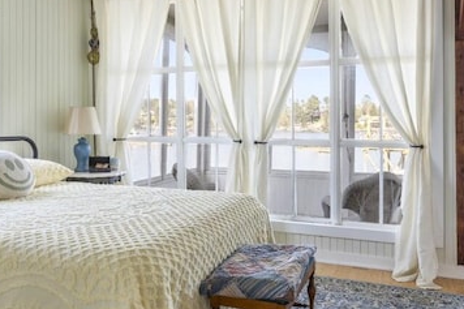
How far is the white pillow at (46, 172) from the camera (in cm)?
303.4
